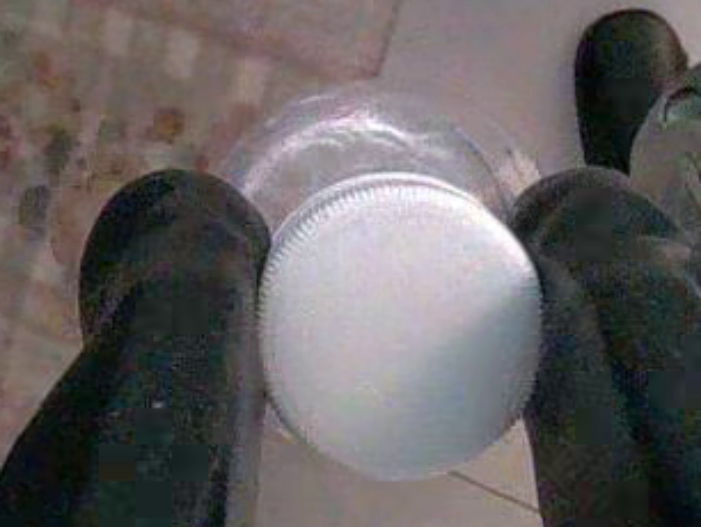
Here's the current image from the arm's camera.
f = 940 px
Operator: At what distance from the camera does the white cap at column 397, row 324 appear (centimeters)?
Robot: 8.9 centimeters
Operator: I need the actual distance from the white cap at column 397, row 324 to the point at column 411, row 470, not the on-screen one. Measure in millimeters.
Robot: 15 millimeters
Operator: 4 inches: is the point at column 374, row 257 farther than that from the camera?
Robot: Nope
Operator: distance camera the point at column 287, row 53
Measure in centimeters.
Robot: 64.0 centimeters
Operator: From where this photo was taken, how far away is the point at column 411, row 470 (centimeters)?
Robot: 9.4 centimeters
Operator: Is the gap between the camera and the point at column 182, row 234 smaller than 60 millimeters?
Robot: Nope
